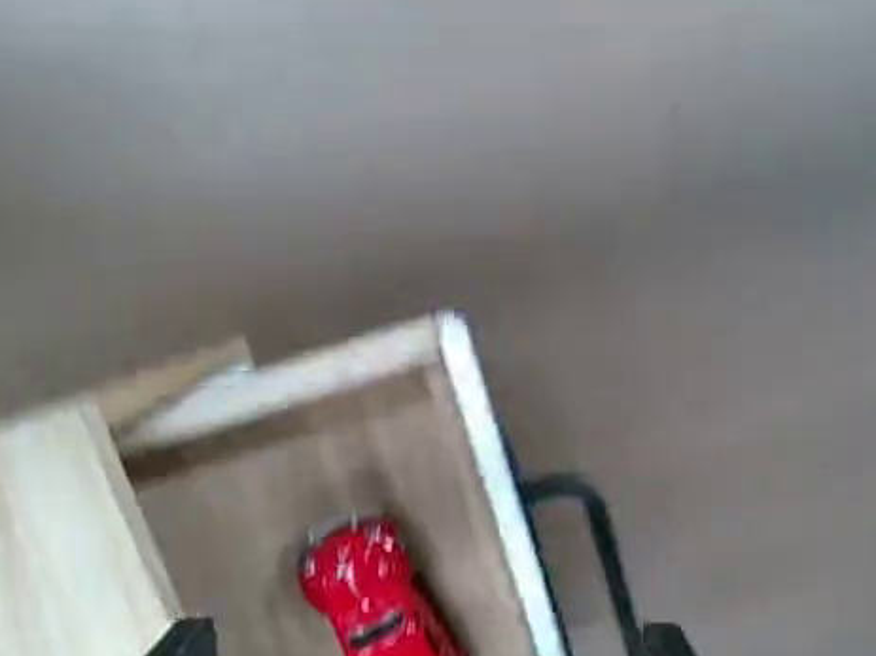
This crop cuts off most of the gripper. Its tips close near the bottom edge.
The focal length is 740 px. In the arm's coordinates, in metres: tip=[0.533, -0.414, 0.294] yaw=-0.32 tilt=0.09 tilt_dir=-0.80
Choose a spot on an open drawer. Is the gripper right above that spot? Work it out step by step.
Open drawer: pixel (489, 498)
Where the gripper would land: (428, 399)
Error right in the picture ≈ 0.023 m
Error up in the picture ≈ -0.013 m
Picture right, in the arm's axes = (cos(yaw), sin(yaw)) = (cos(-0.32), sin(-0.32)) = (0.949, -0.315)
Picture up, in the arm's axes = (-sin(yaw), cos(yaw)) = (0.315, 0.949)
Move = error right · picture right + error up · picture up = 0.023 · (0.949, -0.315) + (-0.013) · (0.315, 0.949) = (0.018, -0.020) m
Goal = tip + move = (0.533, -0.414) + (0.018, -0.020) = (0.551, -0.434) m
Distance to move = √(0.018² + (-0.020)²) = 0.027 m
Lined up (within 0.02 m)? 0.027 ≥ 0.02, so no
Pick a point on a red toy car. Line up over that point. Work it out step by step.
Red toy car: pixel (388, 632)
Where the gripper would land: (428, 399)
Error right in the picture ≈ -0.019 m
Error up in the picture ≈ -0.079 m
Picture right, in the arm's axes = (cos(yaw), sin(yaw)) = (cos(-0.32), sin(-0.32)) = (0.949, -0.315)
Picture up, in the arm's axes = (-sin(yaw), cos(yaw)) = (0.315, 0.949)
Move = error right · picture right + error up · picture up = -0.019 · (0.949, -0.315) + (-0.079) · (0.315, 0.949) = (-0.043, -0.069) m
Goal = tip + move = (0.533, -0.414) + (-0.043, -0.069) = (0.490, -0.483) m
Distance to move = √((-0.043)² + (-0.069)²) = 0.081 m
Lined up to begin with (within 0.02 m)? 0.081 ≥ 0.02, so no
